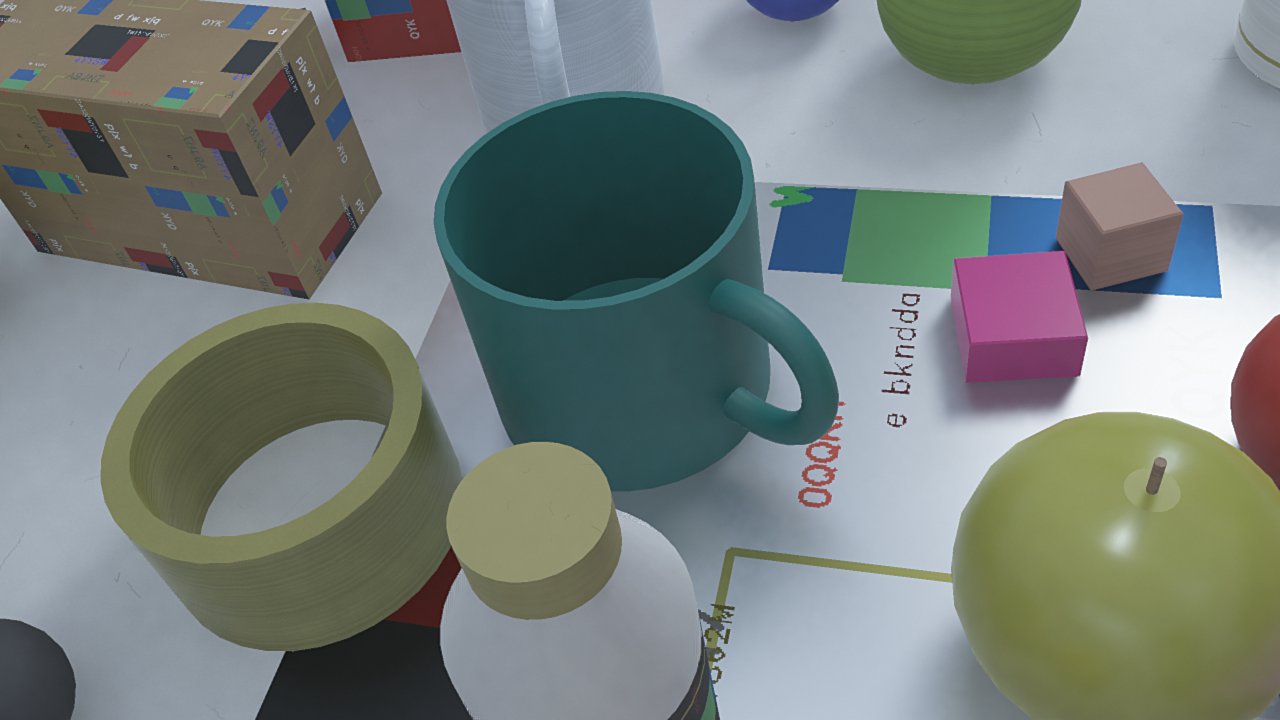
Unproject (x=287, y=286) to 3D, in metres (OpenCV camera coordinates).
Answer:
(-0.128, -0.027, 0.441)

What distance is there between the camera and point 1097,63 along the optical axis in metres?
0.471

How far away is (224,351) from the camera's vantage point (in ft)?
1.209

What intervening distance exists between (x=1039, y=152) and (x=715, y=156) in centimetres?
15.0

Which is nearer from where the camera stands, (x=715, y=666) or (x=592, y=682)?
(x=592, y=682)

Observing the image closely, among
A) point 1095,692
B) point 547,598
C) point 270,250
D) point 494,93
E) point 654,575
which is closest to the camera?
point 547,598

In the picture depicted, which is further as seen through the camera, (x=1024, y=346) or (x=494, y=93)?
(x=494, y=93)

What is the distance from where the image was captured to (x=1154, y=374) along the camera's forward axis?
37.0cm

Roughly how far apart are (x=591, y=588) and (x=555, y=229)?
200mm

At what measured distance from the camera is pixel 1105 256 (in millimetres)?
384

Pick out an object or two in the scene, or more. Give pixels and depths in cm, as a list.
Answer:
- mug (610, 234): 40.6 cm

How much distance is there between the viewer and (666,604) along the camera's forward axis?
0.769ft

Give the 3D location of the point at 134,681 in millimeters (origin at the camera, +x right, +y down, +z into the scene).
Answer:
(-145, 92, 349)

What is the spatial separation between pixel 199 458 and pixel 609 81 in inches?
7.92

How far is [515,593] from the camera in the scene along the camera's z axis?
210 millimetres

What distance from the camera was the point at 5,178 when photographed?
450 mm

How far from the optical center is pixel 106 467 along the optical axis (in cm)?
33.9

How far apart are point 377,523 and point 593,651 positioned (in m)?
0.122
